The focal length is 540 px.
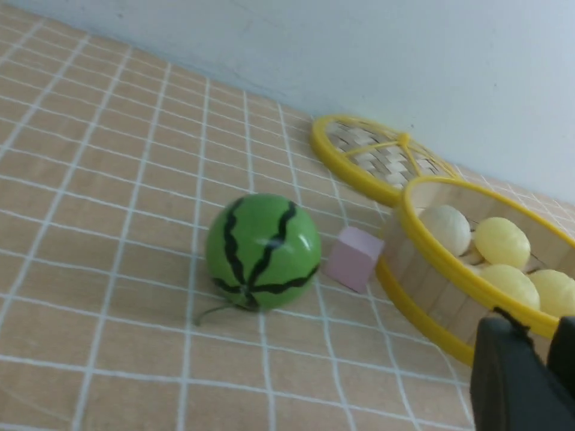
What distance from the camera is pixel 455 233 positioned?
462 millimetres

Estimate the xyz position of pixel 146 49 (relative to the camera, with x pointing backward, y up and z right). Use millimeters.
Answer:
(-695, 207, -175)

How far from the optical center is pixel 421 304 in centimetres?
41.7

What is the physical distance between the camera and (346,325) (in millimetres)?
390

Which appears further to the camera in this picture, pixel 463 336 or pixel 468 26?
pixel 468 26

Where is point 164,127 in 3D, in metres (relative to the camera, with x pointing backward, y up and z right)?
(-0.549, 0.087, -0.122)

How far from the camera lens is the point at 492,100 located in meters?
0.78

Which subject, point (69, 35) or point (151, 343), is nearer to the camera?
point (151, 343)

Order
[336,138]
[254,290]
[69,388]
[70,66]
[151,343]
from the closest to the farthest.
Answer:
1. [69,388]
2. [151,343]
3. [254,290]
4. [70,66]
5. [336,138]

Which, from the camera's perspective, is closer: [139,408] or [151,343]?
[139,408]

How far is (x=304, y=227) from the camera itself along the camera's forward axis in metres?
0.35

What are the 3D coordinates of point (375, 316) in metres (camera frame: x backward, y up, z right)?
(-0.414, -0.078, 0.068)

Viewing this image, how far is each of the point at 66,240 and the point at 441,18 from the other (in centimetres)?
55.8

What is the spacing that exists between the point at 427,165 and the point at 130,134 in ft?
1.18

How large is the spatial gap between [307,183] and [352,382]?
269 millimetres

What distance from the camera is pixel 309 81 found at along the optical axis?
73.8cm

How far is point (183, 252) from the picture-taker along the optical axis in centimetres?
39.2

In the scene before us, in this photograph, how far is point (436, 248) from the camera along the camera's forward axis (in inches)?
15.94

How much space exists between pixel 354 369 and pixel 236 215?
12.8cm

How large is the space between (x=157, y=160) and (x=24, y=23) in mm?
287

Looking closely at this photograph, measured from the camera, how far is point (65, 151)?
44.5 centimetres

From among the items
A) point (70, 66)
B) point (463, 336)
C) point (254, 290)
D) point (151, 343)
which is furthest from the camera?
point (70, 66)

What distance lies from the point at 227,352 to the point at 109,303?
0.244ft
